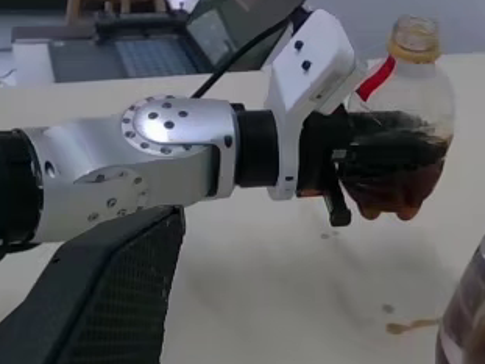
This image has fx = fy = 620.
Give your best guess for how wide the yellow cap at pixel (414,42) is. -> 3.0 cm.
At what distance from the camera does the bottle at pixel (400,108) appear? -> 38.2 cm.
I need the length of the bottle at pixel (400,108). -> 12.8 cm.
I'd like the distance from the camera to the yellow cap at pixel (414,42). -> 37.3 cm.
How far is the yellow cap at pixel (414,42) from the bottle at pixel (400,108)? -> 4.1 cm.
